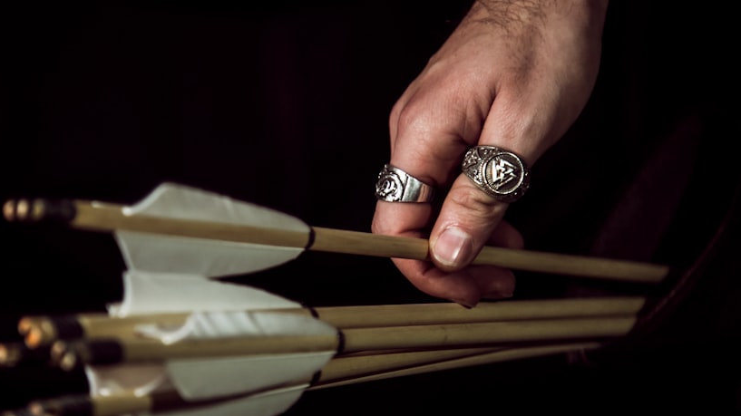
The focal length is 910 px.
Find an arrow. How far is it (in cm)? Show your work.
Position in the image: (267, 237)
Opposite edges: (4, 215), (666, 274)
Span in the image = sqrt((666 - 4)^2 + (274 - 215)^2) = 665 px
Physical span ≈ 27.0 cm
Distance from the camera = focal length * physical span / span in the image = 910 * 27.0 / 665 = 36.9 cm
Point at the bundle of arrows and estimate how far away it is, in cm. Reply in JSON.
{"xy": [261, 335], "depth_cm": 35.3}
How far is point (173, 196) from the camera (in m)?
0.354
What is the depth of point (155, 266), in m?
0.357
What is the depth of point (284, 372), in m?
0.362
